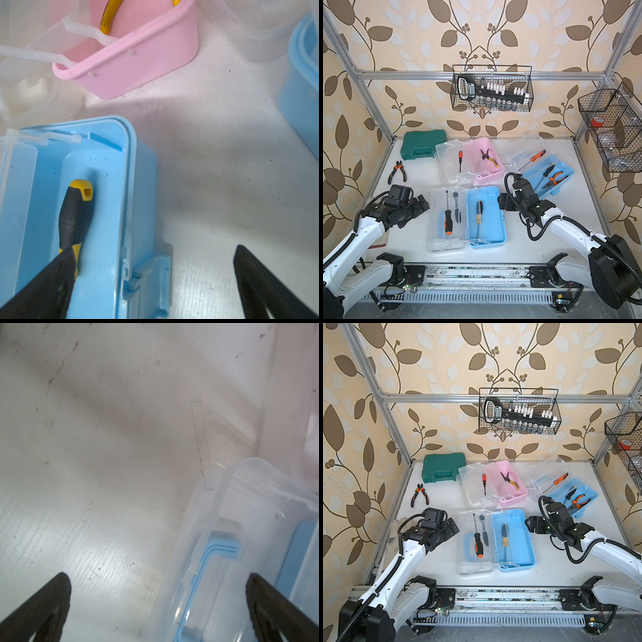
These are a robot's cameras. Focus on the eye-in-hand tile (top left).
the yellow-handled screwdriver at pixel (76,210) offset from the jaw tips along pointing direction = 8.5 centimetres
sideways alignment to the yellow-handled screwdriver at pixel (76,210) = 7.7 centimetres left
